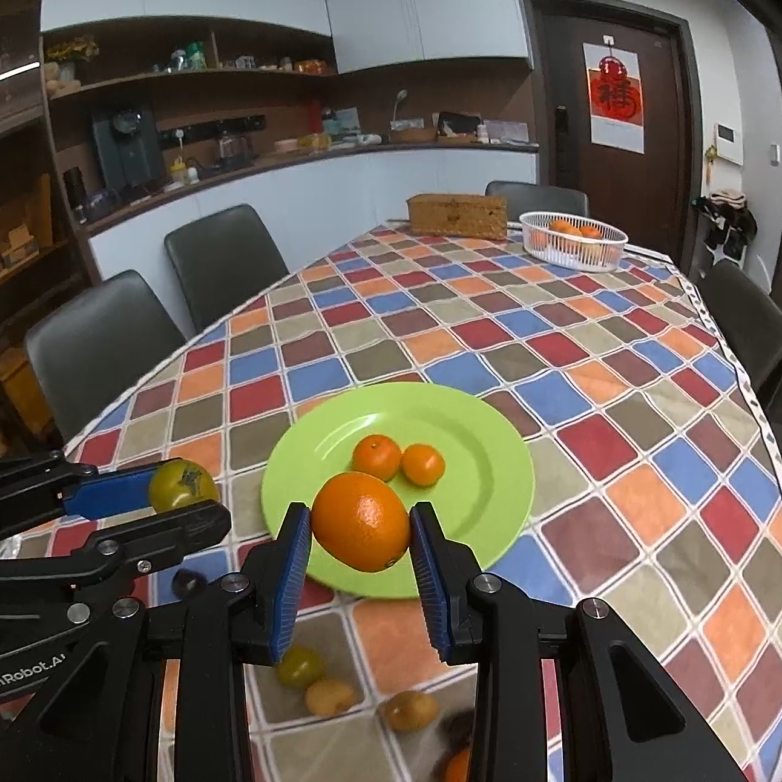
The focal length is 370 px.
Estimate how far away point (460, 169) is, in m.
1.533
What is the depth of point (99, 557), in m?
0.082
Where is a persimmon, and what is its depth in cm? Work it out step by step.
Pixel: (376, 456)
Edges: (355, 447), (399, 463)
Span in the image = √((399 − 355)² + (463 − 447)²) = 47 px
Actual span ≈ 3.7 cm
Distance = focal length × actual span / span in the image = 370 × 3.7 / 47 = 29.1 cm
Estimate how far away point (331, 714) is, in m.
0.158
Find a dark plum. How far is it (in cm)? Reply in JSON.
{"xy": [189, 581], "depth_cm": 23.1}
